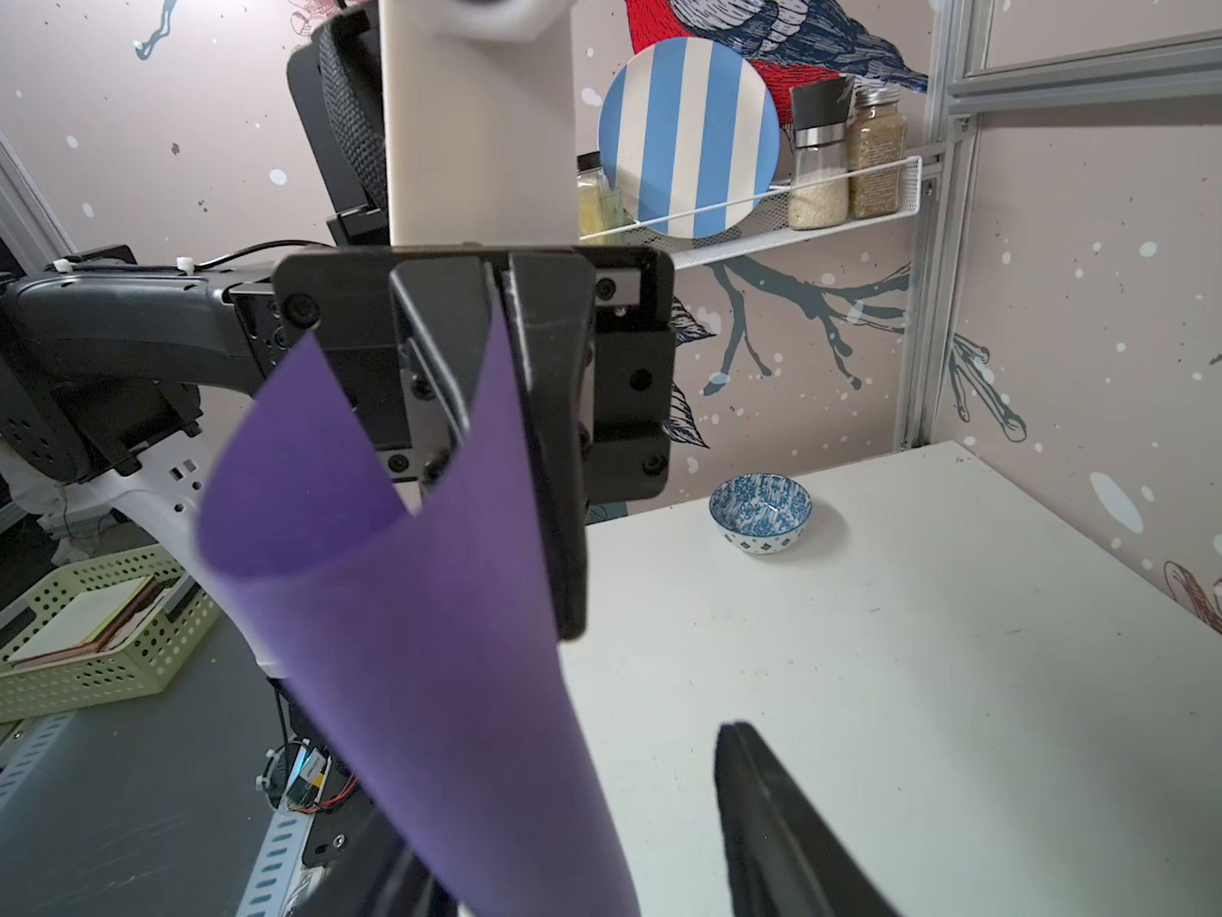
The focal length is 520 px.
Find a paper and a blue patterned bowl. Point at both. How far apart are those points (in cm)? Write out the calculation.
Paper: pixel (92, 609), depth ≈ 75.1 cm
Blue patterned bowl: pixel (759, 504), depth ≈ 67.6 cm
Offset in the image plane ≈ 96.2 cm
Depth offset = 75.1 - 67.6 = 7.5 cm
Straight-line distance = √(offset in the image plane² + depth offset²) = √(96.2² + 7.5²) = 96.5 cm
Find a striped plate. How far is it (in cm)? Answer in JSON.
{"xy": [688, 119], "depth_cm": 56.9}
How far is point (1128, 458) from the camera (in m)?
0.519
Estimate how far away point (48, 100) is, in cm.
51.1
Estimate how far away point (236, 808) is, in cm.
49.4
